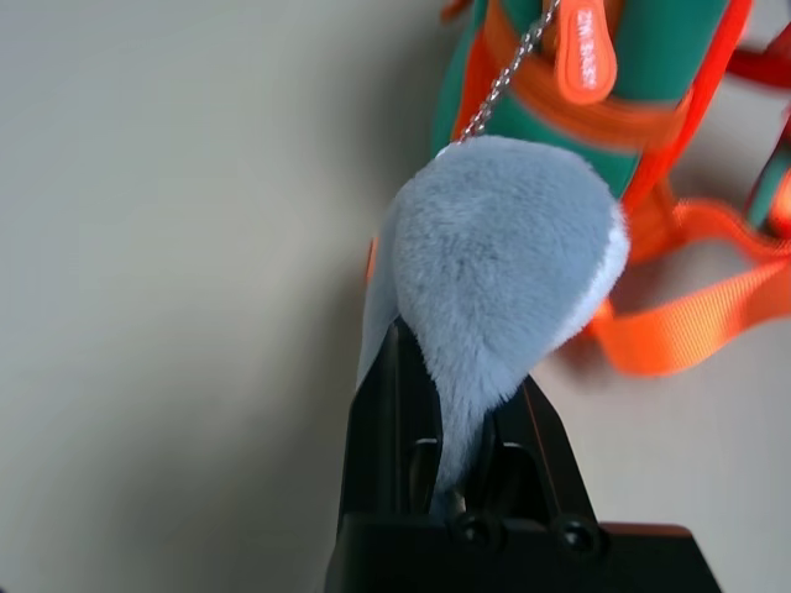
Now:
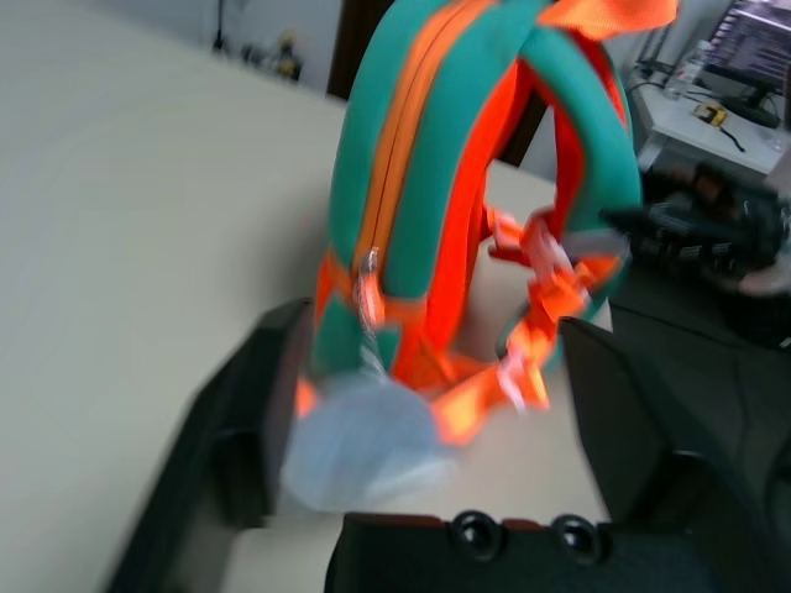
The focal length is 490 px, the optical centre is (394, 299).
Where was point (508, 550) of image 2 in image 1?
on the gripper
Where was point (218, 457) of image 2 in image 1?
on the gripper
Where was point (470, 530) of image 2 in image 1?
on the gripper
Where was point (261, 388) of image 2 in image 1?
on the gripper
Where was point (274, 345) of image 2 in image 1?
on the gripper
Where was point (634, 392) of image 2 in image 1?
on the gripper
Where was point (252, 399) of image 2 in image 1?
on the gripper
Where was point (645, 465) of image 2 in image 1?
on the gripper
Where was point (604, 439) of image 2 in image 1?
on the gripper
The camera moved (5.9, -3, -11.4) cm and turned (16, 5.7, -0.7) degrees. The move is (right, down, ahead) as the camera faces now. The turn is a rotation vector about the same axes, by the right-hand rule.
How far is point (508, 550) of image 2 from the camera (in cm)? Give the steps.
Same point in image 1: it moves with the camera, so can't triangulate
Depth ≈ 5.8 cm
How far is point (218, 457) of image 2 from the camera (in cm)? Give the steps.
Same point in image 1: it moves with the camera, so can't triangulate
Depth ≈ 7.8 cm
